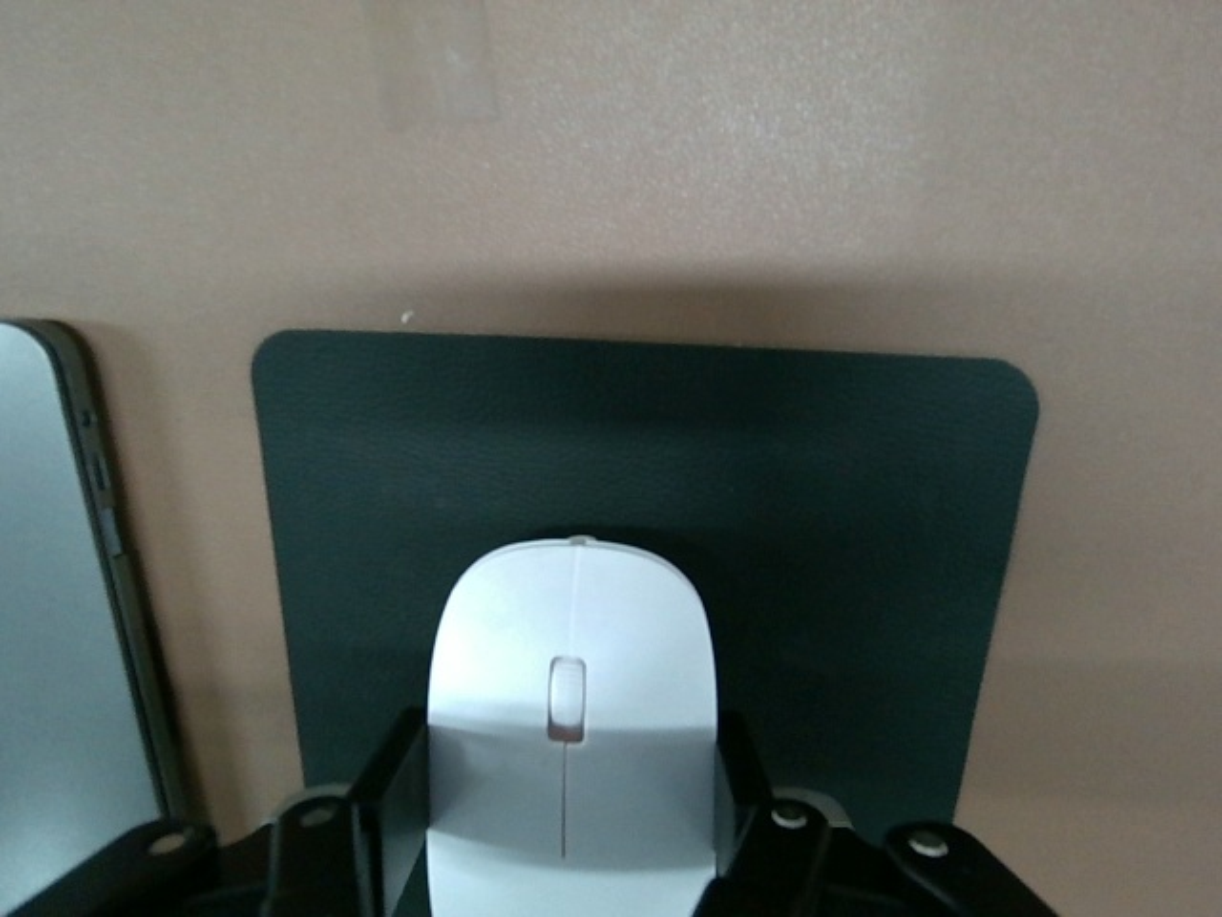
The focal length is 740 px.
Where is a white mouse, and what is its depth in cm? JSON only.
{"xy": [571, 698], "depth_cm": 14.2}
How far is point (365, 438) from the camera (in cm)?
16.1
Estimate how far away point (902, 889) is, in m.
0.10
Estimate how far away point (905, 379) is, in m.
0.15
